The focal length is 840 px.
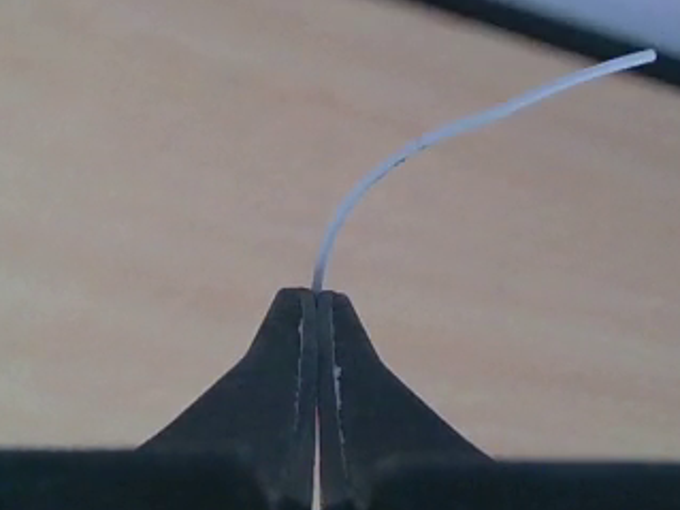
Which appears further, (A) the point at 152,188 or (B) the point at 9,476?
(A) the point at 152,188

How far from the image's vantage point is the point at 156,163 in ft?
1.43

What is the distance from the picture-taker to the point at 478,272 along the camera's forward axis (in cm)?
46.4

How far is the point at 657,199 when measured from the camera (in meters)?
0.50

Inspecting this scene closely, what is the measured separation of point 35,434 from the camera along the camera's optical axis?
39.7cm

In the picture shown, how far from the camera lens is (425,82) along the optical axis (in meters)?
0.48

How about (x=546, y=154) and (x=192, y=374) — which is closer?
(x=192, y=374)

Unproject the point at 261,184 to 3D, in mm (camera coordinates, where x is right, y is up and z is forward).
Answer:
(-42, 38, 446)

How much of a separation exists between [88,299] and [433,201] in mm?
191

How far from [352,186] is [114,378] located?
0.16m

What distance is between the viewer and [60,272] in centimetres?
41.4

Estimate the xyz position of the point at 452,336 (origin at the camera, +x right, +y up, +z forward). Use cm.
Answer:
(6.1, -4.3, 45.3)

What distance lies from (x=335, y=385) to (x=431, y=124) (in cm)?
39.2

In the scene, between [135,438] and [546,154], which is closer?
[135,438]

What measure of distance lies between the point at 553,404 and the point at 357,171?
0.17m

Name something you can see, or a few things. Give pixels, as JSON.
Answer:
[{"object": "pale wire", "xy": [448, 131]}]

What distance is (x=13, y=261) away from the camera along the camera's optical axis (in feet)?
1.34

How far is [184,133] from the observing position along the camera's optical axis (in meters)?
0.44
